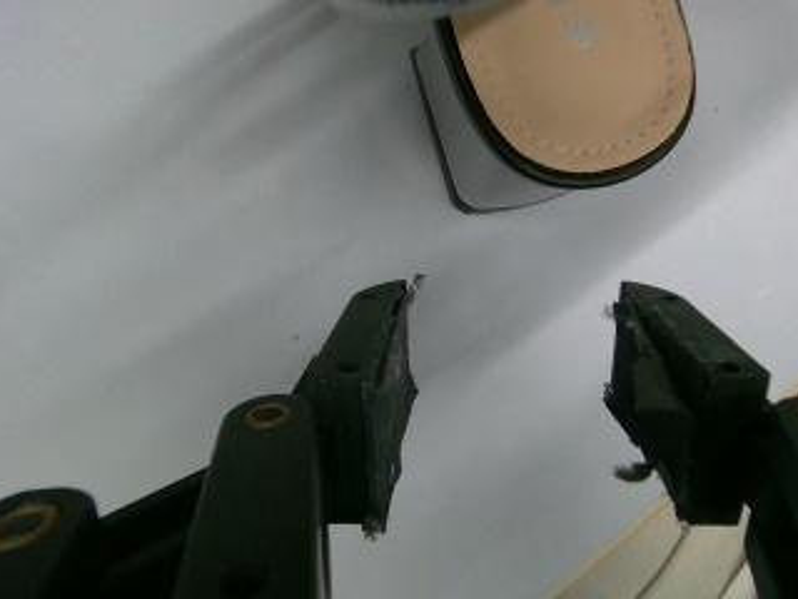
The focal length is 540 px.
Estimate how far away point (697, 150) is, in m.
0.174
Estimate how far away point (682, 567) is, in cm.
17.4
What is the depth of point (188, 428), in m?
0.153
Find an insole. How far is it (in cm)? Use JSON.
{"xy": [577, 63], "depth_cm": 12.4}
